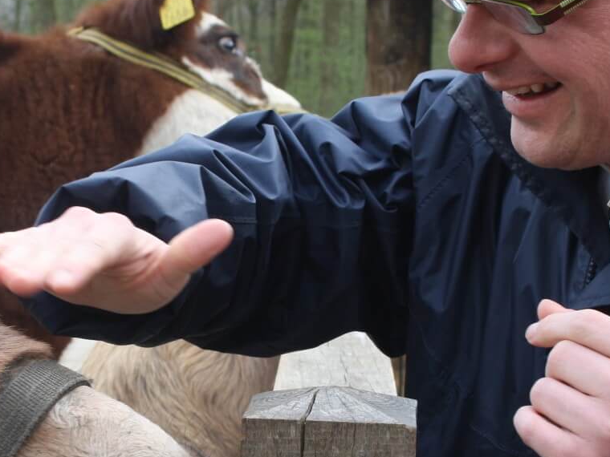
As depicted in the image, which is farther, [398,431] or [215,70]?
[215,70]

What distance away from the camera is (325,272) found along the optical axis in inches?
81.5

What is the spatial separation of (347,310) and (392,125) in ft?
1.14

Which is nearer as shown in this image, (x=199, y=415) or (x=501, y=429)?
(x=501, y=429)

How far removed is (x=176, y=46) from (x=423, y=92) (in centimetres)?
324

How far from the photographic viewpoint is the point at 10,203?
4990 millimetres

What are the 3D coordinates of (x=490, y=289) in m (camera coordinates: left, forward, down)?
(-0.31, 1.99, 0.10)

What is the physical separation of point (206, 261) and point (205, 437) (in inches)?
64.1

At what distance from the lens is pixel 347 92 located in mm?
15624

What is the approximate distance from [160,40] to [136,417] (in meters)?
3.71

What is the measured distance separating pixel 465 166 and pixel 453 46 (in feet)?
1.09

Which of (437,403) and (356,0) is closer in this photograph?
(437,403)

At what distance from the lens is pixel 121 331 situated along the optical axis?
6.08ft

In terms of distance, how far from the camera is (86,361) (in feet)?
11.2

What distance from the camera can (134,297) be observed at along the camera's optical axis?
1.74 metres

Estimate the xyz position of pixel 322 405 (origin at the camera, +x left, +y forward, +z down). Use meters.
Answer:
(-0.03, 1.78, 0.27)

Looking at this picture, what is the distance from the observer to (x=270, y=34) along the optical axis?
19526 mm

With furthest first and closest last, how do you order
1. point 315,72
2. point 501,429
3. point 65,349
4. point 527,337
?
point 315,72, point 65,349, point 501,429, point 527,337

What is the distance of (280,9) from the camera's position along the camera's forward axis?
1897 centimetres

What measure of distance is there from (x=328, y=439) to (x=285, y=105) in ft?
12.9

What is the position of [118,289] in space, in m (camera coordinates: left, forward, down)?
(0.28, 1.71, 0.09)

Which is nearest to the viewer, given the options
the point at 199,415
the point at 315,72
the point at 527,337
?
the point at 527,337

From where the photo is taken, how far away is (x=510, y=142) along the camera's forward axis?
1938 mm
